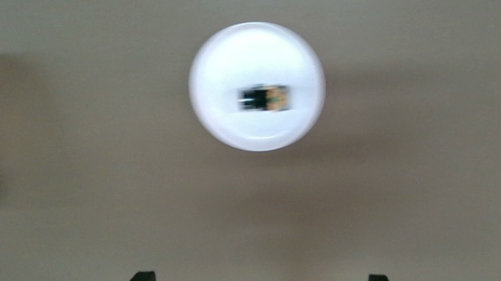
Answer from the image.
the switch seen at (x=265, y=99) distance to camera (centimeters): 50.1
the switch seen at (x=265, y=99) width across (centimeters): 3.4
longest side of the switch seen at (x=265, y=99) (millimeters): 67
